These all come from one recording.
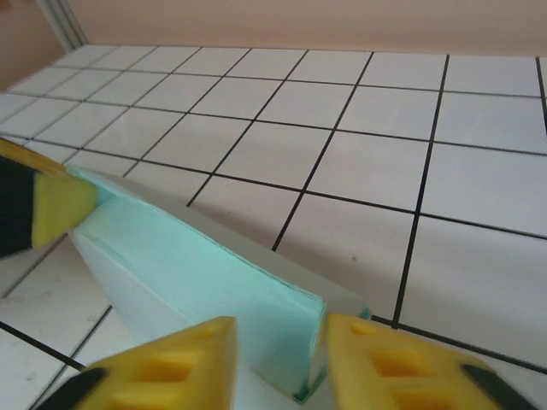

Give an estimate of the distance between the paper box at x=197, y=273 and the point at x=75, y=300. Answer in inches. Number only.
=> 7.4
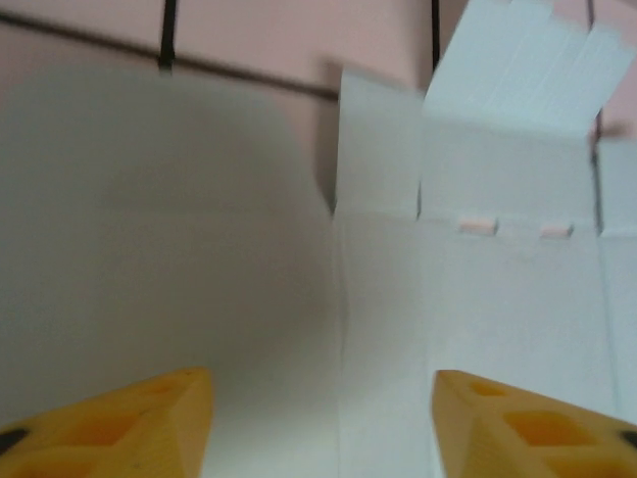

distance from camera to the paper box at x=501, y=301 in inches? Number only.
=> 6.3
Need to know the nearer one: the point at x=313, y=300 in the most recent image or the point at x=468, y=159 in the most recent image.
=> point at x=313, y=300 in the most recent image
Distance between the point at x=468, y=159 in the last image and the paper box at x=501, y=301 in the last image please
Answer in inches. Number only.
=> 2.3
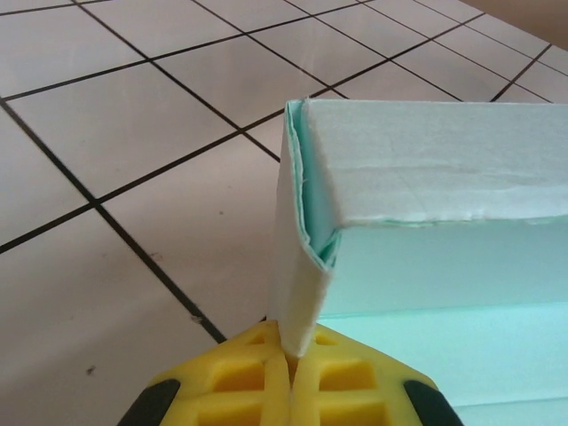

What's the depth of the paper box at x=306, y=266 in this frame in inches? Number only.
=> 2.3
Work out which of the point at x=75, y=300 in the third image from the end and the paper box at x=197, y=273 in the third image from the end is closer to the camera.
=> paper box at x=197, y=273 in the third image from the end
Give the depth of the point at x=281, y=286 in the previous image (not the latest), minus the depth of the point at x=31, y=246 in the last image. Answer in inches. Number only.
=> -1.1
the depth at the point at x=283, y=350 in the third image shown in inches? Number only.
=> 3.0
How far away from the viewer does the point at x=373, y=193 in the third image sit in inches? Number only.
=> 2.3
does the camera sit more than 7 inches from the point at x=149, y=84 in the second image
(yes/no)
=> no
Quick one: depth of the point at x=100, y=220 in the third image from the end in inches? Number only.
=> 6.6
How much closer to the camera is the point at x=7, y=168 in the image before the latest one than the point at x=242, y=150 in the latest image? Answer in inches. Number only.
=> 4.6
